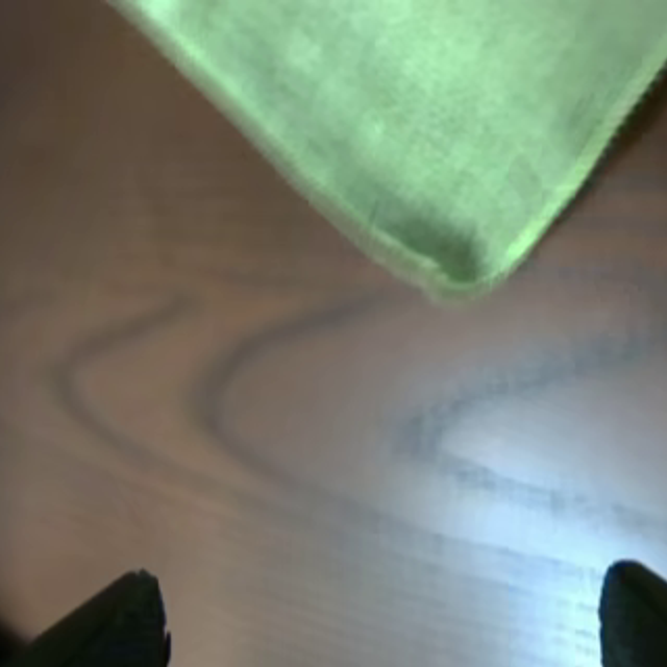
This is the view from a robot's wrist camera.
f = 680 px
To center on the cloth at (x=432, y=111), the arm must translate right.
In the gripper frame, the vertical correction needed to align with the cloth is 2.3 inches up.
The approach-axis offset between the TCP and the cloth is 5.2 inches.
